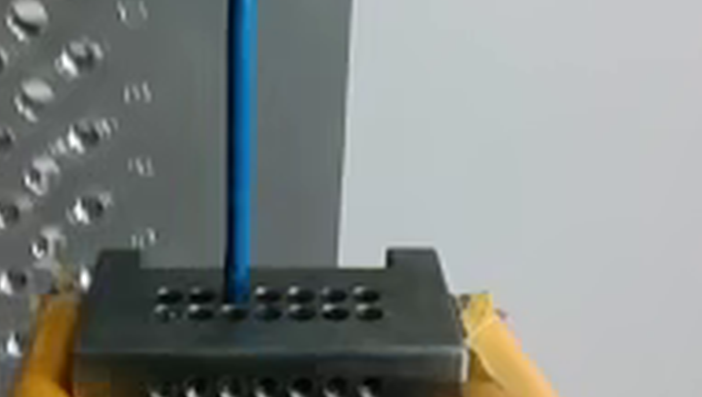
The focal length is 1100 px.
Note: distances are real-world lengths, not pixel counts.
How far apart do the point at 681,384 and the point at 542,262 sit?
0.280 meters

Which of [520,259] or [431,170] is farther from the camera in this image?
[520,259]

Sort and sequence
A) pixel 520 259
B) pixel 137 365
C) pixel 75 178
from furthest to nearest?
pixel 520 259 → pixel 75 178 → pixel 137 365

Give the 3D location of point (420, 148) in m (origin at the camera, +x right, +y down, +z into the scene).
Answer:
(0.055, -0.039, 0.882)

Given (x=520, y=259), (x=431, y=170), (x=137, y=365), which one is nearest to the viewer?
(x=137, y=365)

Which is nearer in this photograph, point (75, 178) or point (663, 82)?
point (75, 178)

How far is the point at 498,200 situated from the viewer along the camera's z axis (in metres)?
0.968

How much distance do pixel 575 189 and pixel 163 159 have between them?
0.778 m

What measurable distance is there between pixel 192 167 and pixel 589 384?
1013mm

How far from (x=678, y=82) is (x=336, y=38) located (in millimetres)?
752

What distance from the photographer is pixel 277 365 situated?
114mm

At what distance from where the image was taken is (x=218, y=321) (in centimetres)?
11.7

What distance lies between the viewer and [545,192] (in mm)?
980

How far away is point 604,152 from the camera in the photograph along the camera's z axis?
3.228ft

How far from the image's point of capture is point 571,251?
1.083 m

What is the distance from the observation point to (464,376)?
0.118 metres

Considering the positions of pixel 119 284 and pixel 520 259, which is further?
pixel 520 259

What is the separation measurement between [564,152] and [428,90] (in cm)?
17.3

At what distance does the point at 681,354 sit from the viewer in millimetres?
1225

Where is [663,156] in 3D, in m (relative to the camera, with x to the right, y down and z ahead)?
(0.281, -0.039, 1.034)

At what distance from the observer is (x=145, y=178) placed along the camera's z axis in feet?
0.852

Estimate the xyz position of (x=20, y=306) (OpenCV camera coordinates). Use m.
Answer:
(-0.083, 0.027, 0.271)

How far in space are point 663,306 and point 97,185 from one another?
39.37 inches
